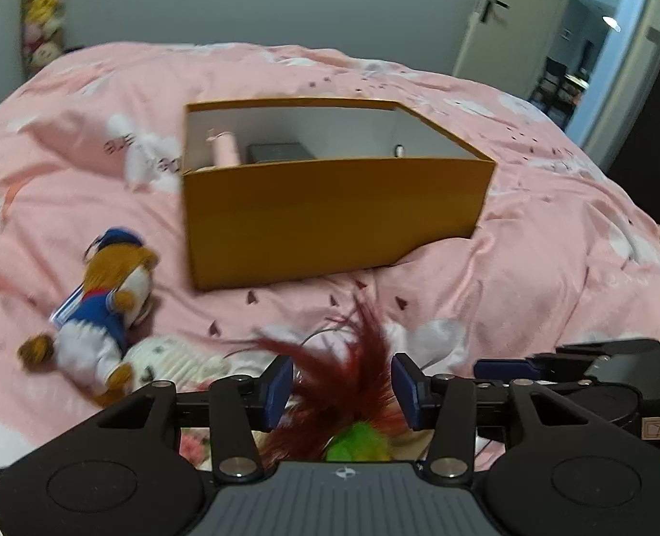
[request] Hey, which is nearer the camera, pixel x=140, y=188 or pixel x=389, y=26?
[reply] pixel x=140, y=188
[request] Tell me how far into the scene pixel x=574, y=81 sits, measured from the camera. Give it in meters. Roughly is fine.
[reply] 3.3
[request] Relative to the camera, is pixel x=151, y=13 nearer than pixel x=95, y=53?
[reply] no
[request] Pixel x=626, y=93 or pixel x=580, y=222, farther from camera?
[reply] pixel x=626, y=93
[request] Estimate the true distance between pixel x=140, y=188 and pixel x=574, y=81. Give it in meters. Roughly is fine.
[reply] 4.9
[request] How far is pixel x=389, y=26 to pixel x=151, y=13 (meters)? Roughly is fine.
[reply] 1.4
